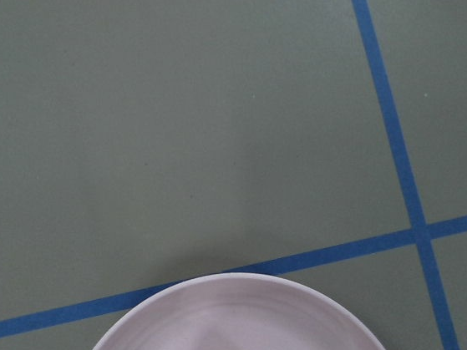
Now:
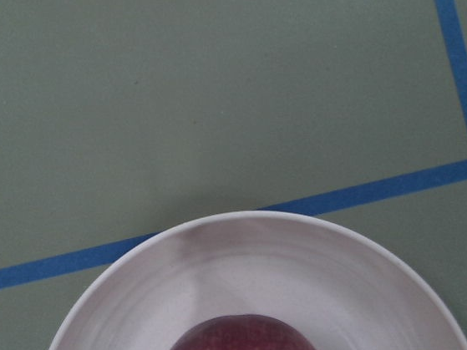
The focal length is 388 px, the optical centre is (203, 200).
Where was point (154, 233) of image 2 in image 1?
[157, 286]
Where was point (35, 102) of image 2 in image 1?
[62, 177]
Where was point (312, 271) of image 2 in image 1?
[283, 318]
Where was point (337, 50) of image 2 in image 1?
[305, 142]
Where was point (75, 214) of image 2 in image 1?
[92, 269]
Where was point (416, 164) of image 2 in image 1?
[366, 232]
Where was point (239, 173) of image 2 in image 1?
[226, 237]
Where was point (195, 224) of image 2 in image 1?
[192, 283]
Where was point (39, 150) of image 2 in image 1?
[64, 216]
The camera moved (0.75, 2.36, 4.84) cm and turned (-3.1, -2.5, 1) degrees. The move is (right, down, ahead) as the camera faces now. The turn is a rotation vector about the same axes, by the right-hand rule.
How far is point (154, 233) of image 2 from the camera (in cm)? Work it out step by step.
Match in image 1: (157, 286)
Lens distortion: small
Without the rotation = (157, 286) rotated by (3.1, 2.5, -1) degrees = (176, 265)
Disparity in y = 265 − 233 = 32 px
Pixels from centre = 265 − 200 = 65 px
Depth = (focal length × move down − pixels from centre × move ahead) ÷ disparity = (388 × 2.36 − 65 × 4.84) ÷ 32 = (915.68 − 314.6) ÷ 32 = 601.08 ÷ 32 = 18.8 cm
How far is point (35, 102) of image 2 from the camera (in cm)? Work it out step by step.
Match in image 1: (62, 177)
Lens distortion: small
Without the rotation = (62, 177) rotated by (3.1, 2.5, -1) degrees = (80, 159)
Disparity in y = 159 − 102 = 57 px
Pixels from centre = 159 − 200 = -41 px
Depth = (focal length × move down − pixels from centre × move ahead) ÷ disparity = (388 × 2.36 − (-41) × 4.84) ÷ 57 = (915.68 − (-198.44)) ÷ 57 = 1114.12 ÷ 57 = 19.5 cm
